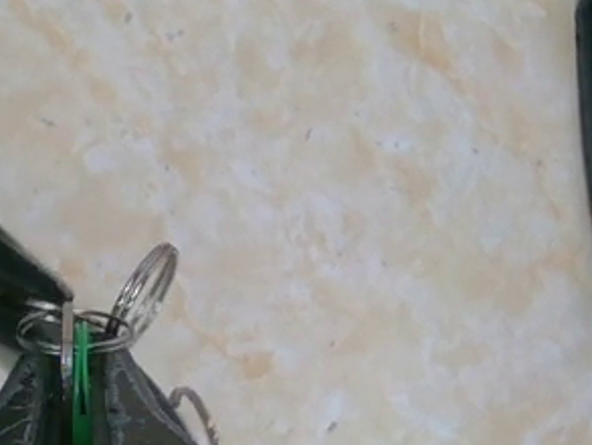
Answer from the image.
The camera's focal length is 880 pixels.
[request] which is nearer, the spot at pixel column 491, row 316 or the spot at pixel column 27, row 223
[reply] The spot at pixel column 27, row 223 is nearer.
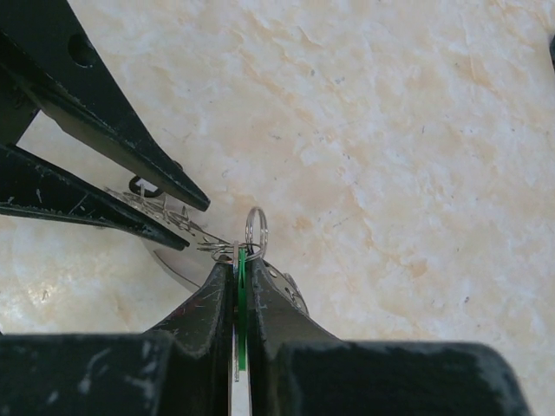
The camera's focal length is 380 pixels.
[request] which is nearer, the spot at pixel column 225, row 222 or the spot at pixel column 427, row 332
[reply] The spot at pixel column 225, row 222 is nearer.
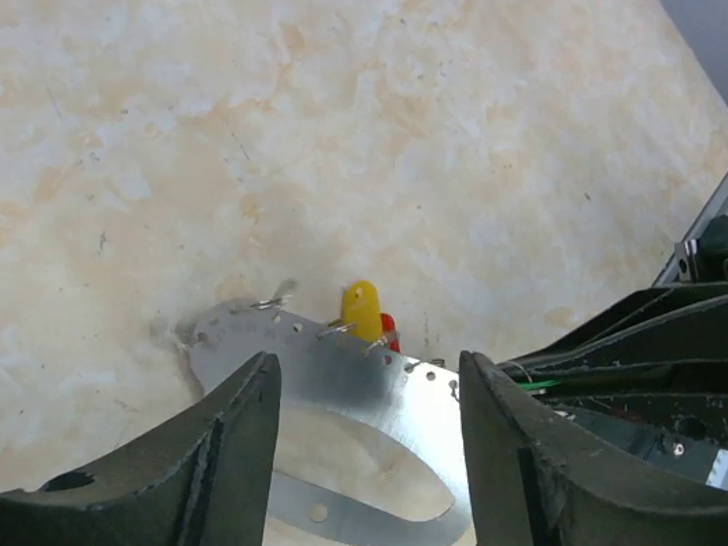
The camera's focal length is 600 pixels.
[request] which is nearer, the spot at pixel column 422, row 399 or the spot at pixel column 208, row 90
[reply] The spot at pixel column 422, row 399 is nearer.
